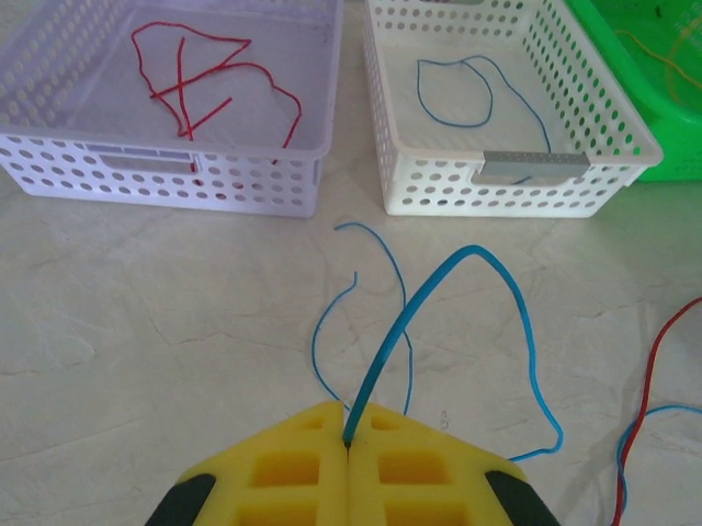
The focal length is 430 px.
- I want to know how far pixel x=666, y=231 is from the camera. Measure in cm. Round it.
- 39 cm
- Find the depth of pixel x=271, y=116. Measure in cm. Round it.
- 42 cm
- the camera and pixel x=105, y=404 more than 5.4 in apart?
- yes
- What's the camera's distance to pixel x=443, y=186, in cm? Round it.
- 33 cm
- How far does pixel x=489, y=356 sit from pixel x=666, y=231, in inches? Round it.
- 9 in
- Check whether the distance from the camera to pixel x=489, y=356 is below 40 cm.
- yes
